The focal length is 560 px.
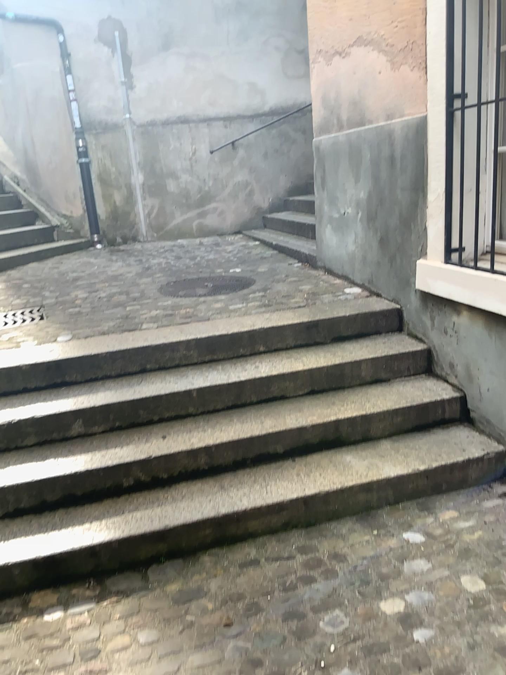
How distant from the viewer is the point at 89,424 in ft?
8.71

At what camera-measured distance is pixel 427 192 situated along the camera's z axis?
9.23ft

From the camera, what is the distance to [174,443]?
253cm

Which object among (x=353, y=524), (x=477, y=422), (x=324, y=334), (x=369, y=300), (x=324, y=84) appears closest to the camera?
(x=353, y=524)

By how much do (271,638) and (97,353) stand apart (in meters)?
1.64

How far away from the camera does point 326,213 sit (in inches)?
163

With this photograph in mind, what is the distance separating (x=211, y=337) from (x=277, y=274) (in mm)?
1235

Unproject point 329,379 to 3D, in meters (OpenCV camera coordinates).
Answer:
(0.40, 0.26, 2.91)

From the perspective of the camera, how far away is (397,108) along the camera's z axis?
3.01 meters

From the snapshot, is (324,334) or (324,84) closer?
(324,334)

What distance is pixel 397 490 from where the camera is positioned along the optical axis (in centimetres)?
243

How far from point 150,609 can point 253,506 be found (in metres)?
0.56

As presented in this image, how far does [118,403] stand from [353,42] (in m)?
2.52

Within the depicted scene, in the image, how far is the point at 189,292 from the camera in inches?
147

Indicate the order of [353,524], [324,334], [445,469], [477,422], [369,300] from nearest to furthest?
[353,524] → [445,469] → [477,422] → [324,334] → [369,300]

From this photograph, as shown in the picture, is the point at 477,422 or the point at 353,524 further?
the point at 477,422

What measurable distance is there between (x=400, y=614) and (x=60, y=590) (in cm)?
120

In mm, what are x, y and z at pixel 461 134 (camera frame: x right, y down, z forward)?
(992, -926, 2670)

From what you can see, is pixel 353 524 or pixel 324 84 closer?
pixel 353 524

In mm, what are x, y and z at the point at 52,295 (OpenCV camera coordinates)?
(-1454, -254, 4117)

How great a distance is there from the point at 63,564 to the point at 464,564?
1481 millimetres

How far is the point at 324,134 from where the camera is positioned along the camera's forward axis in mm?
3967

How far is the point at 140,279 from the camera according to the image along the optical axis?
4348mm
